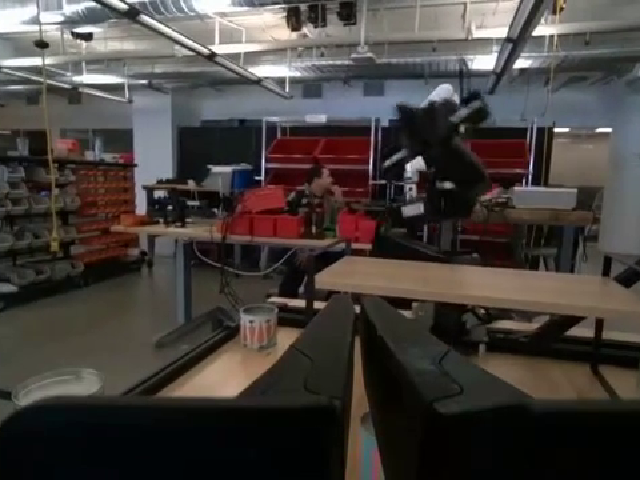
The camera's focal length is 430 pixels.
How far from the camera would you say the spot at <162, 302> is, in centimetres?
roughly 379.1cm

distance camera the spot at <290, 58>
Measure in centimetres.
roughly 465.7cm

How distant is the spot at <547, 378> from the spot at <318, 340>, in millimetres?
roughly 661mm

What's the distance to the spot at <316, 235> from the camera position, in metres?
roughly 2.522m

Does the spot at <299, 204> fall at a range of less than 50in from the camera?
no

